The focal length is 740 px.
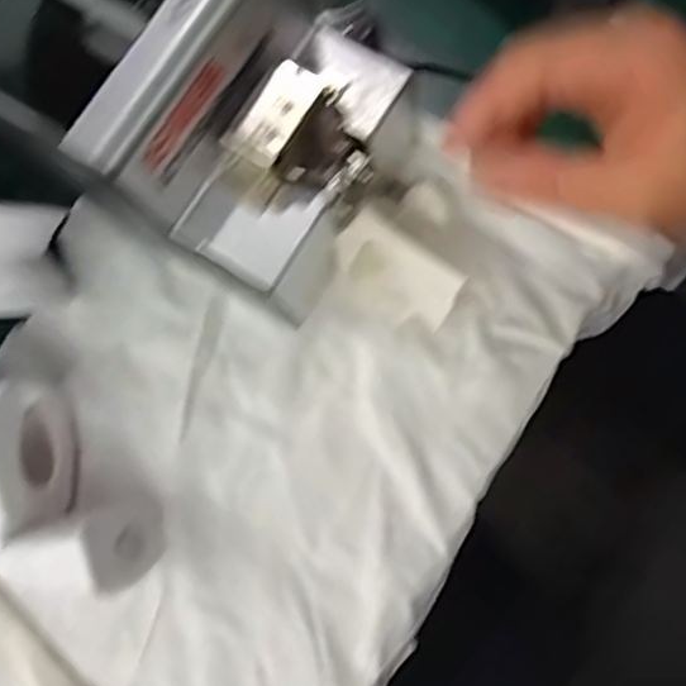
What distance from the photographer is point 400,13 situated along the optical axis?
0.46 meters

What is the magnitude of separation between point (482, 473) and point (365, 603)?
0.287 feet

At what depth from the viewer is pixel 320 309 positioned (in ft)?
1.31

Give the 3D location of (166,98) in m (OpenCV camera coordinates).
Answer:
(-0.068, -0.095, 0.289)

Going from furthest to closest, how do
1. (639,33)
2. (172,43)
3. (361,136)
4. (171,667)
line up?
(171,667) → (361,136) → (172,43) → (639,33)

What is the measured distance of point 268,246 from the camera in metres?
0.34

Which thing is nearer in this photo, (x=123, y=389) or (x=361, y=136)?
(x=361, y=136)

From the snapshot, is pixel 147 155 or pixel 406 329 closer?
pixel 147 155

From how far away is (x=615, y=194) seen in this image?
10.02 inches

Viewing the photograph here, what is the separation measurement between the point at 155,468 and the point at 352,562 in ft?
0.37

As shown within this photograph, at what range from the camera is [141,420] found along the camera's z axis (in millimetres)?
403

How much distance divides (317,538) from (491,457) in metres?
0.10

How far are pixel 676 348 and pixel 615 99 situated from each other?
1.491 ft

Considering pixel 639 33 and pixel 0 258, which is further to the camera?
pixel 0 258

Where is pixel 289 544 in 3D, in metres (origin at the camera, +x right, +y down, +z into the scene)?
(-0.027, 0.103, 0.385)

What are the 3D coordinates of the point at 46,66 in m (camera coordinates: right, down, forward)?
(-0.128, -0.120, 0.329)

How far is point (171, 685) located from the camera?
37.6 centimetres

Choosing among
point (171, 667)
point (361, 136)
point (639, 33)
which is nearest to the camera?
point (639, 33)

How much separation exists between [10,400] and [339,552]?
17.3 centimetres

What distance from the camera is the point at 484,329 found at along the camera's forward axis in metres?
0.39

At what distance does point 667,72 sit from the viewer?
0.23 meters

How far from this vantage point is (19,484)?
353mm

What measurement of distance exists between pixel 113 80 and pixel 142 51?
0.051 feet
